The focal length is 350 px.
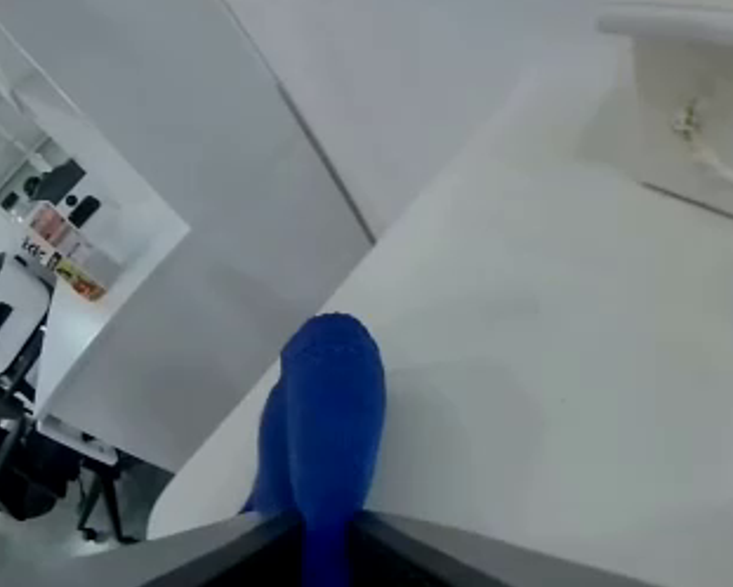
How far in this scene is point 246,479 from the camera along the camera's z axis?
0.514ft

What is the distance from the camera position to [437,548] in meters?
0.075

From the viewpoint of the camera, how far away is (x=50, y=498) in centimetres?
92.8

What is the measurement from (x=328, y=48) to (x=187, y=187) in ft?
0.869

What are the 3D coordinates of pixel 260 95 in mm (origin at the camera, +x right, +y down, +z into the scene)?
(-153, -305, 501)

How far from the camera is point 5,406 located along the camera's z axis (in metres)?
1.210

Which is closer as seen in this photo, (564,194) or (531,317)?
(531,317)

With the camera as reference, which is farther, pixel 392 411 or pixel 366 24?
pixel 366 24

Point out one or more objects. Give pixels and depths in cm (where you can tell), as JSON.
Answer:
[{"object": "bench", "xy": [696, 456]}, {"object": "cloth", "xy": [324, 456], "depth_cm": 9.8}]

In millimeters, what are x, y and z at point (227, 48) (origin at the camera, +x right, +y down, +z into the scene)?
(-189, -361, 449)

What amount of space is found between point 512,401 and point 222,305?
51.1 centimetres

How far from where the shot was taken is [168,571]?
54 millimetres

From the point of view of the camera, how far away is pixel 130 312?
0.453 m

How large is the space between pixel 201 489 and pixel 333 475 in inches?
4.55

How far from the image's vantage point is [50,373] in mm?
433

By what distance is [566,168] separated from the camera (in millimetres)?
200

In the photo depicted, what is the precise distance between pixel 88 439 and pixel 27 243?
1.105 feet
